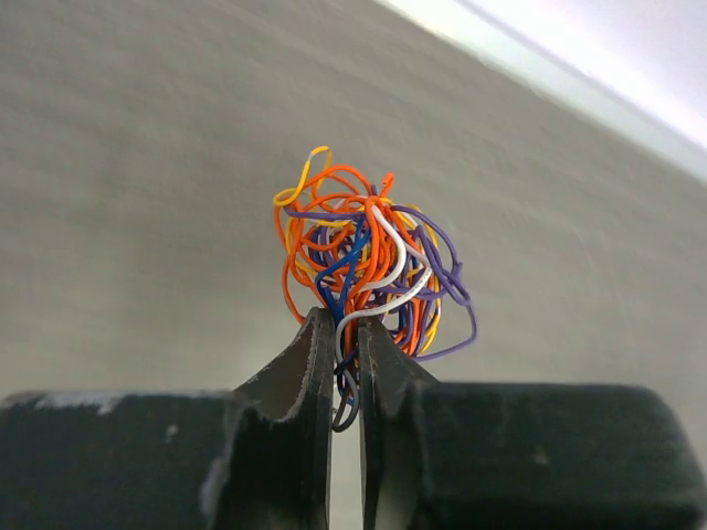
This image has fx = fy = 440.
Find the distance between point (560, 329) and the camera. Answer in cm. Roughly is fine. Looks like 30 centimeters.
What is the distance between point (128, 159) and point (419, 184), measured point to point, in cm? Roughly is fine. Just about 15 centimeters.
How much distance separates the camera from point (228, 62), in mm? Estimated at 210 millimeters.
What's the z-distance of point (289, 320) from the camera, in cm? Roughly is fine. Estimated at 23 centimeters.
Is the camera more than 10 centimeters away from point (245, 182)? yes
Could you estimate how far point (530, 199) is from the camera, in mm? Approximately 282 millimeters.
